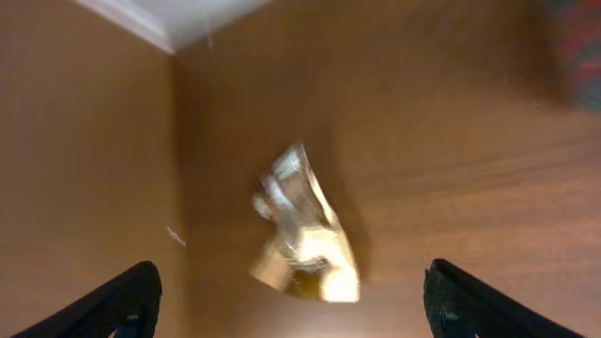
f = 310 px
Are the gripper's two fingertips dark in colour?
Yes, both fingertips look black.

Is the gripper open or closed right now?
It's open.

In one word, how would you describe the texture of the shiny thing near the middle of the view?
Crinkled

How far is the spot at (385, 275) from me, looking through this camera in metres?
roughly 0.427 m

